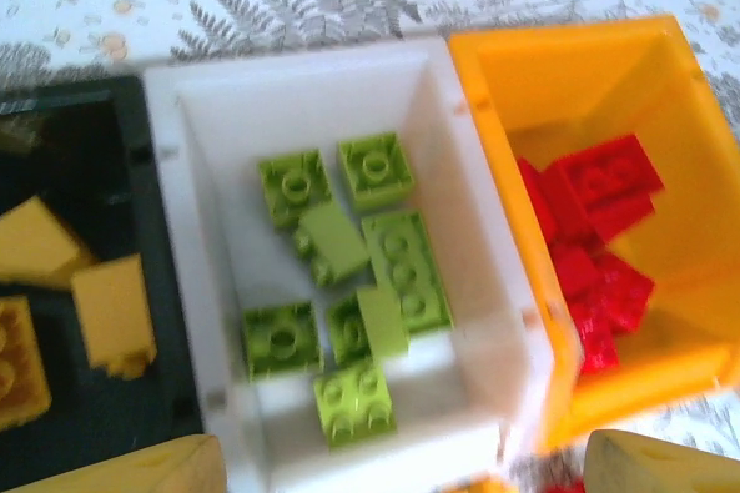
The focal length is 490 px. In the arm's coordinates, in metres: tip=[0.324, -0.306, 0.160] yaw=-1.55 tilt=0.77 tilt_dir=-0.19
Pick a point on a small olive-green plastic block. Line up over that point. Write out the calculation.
Small olive-green plastic block: at (353, 397)
Spot straight below the gripper: (347, 439)
Error right in the picture: about 0.002 m
Error up in the picture: about 0.017 m
Picture right, in the arm's axes = (cos(yaw), sin(yaw)) = (cos(-1.55), sin(-1.55)) = (0.021, -1.000)
Picture up, in the arm's axes = (-sin(yaw), cos(yaw)) = (1.000, 0.021)
Move = error right * picture right + error up * picture up = 0.002 * (0.021, -1.000) + 0.017 * (1.000, 0.021) = (0.017, -0.002) m
New position = tip + move = (0.324, -0.306) + (0.017, -0.002) = (0.341, -0.308) m
Length of the move = sqrt(0.017^2 + (-0.002)^2) = 0.017 m
Already lined up (within 0.02 m)? 0.017 < 0.02, so yes
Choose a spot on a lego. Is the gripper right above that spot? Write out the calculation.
Lego: at (281, 335)
Spot straight below the gripper: (347, 439)
Error right in the picture: about -0.030 m
Error up in the picture: about 0.045 m
Picture right, in the arm's axes = (cos(yaw), sin(yaw)) = (cos(-1.55), sin(-1.55)) = (0.021, -1.000)
Picture up, in the arm's axes = (-sin(yaw), cos(yaw)) = (1.000, 0.021)
Move = error right * picture right + error up * picture up = -0.030 * (0.021, -1.000) + 0.045 * (1.000, 0.021) = (0.044, 0.031) m
New position = tip + move = (0.324, -0.306) + (0.044, 0.031) = (0.368, -0.275) m
Length of the move = sqrt(0.044^2 + 0.031^2) = 0.054 m
Lined up (within 0.02 m)? 0.054 >= 0.02, so no
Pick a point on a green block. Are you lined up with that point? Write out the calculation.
Green block: at (374, 166)
Spot straight below the gripper: (347, 439)
Error right in the picture: about 0.012 m
Error up in the picture: about 0.130 m
Picture right, in the arm's axes = (cos(yaw), sin(yaw)) = (cos(-1.55), sin(-1.55)) = (0.021, -1.000)
Picture up, in the arm's axes = (-sin(yaw), cos(yaw)) = (1.000, 0.021)
Move = error right * picture right + error up * picture up = 0.012 * (0.021, -1.000) + 0.130 * (1.000, 0.021) = (0.130, -0.009) m
New position = tip + move = (0.324, -0.306) + (0.130, -0.009) = (0.454, -0.315) m
Length of the move = sqrt(0.130^2 + (-0.009)^2) = 0.130 m
Lined up (within 0.02 m)? 0.130 >= 0.02, so no
